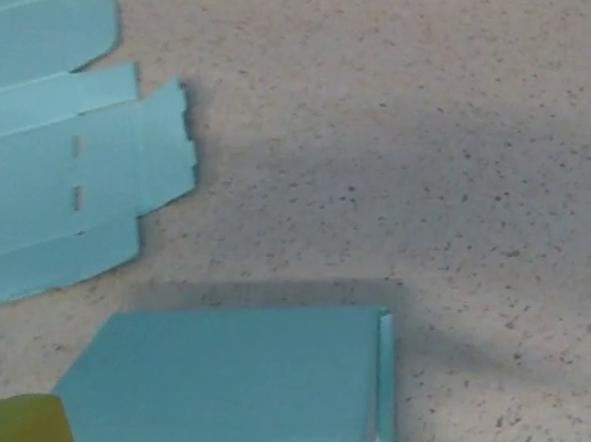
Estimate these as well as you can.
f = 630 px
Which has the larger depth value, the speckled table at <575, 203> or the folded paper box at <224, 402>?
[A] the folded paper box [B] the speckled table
[B]
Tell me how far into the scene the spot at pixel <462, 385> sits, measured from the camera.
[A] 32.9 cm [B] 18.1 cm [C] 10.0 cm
[A]
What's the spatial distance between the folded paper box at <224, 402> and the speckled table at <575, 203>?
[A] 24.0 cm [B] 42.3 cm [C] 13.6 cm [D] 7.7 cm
[A]
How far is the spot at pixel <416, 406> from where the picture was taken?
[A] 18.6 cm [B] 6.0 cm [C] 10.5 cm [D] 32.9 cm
[D]
